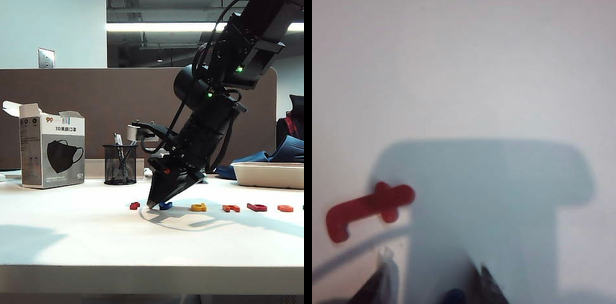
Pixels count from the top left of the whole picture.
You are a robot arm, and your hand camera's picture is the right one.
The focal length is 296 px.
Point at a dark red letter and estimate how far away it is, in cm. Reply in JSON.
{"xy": [369, 209], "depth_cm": 10.5}
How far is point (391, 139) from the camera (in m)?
0.12
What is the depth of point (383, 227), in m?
0.11
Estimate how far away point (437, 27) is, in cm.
12.4
